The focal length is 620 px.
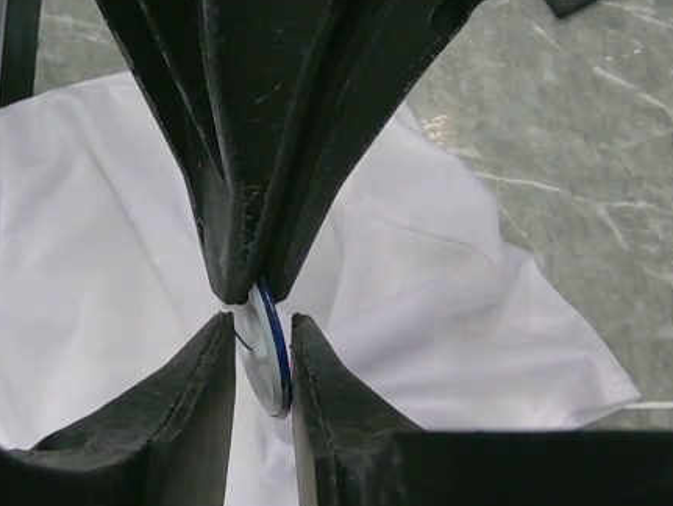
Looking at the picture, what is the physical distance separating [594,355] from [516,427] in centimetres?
5.7

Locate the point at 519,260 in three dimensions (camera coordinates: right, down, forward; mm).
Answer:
(98, 4, 342)

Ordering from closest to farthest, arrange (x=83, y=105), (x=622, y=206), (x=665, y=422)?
1. (x=665, y=422)
2. (x=622, y=206)
3. (x=83, y=105)

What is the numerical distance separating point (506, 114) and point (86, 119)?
263mm

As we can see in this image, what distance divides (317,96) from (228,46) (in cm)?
2.0

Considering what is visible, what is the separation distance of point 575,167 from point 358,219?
0.417 feet

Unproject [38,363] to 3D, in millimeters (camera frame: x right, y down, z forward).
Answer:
(-182, 67, 361)

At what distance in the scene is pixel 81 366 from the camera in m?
0.362

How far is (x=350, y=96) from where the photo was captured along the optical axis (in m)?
0.093

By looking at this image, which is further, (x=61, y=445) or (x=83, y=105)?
(x=83, y=105)

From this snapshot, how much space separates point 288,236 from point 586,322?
0.264m

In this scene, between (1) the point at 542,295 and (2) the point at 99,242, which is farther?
(2) the point at 99,242

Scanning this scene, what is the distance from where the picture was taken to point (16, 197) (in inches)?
14.54

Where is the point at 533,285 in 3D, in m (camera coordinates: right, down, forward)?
(0.106, 0.017, 0.343)

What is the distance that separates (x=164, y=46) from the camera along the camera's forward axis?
10.5cm

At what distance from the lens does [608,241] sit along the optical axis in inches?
13.84

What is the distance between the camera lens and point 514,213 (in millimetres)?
360

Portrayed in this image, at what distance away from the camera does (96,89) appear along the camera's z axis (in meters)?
0.394

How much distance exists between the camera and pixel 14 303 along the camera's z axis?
0.358 meters

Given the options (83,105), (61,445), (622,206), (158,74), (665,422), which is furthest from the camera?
(83,105)

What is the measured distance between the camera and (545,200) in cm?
36.0

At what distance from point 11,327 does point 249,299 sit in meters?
0.289

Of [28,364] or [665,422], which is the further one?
[28,364]
